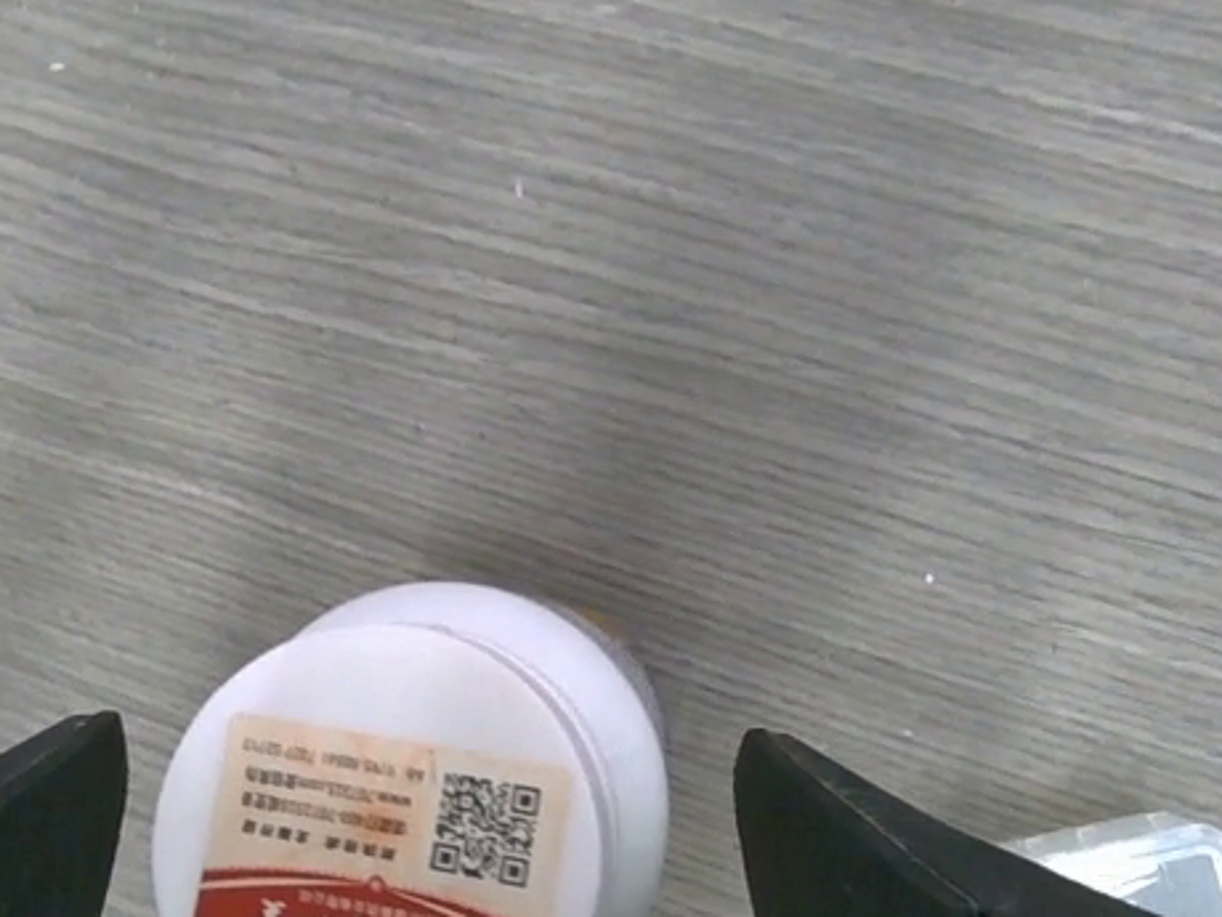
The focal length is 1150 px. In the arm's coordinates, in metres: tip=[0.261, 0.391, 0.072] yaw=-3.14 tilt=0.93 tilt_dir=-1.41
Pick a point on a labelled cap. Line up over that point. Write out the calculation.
Labelled cap: pixel (386, 875)
Spot straight below the gripper: (418, 755)
Offset right in the picture ~ 0.010 m (measured parallel to the ground, though from here the point appears left of the landing spot)
Offset up in the picture ~ -0.006 m
Picture right, in the arm's axes = (cos(yaw), sin(yaw)) = (cos(-3.14), sin(-3.14)) = (-1.000, -0.002)
Picture up, in the arm's axes = (-sin(yaw), cos(yaw)) = (0.002, -1.000)
Move = offset right * picture right + offset up * picture up = 0.010 * (-1.000, -0.002) + (-0.006) * (0.002, -1.000) = (-0.010, 0.006) m
New position = tip + move = (0.261, 0.391) + (-0.010, 0.006) = (0.251, 0.397) m
Distance to move = sqrt((-0.010)**2 + 0.006**2) = 0.012 m
Lined up before the move (within 0.02 m)? 0.012 < 0.02, so yes
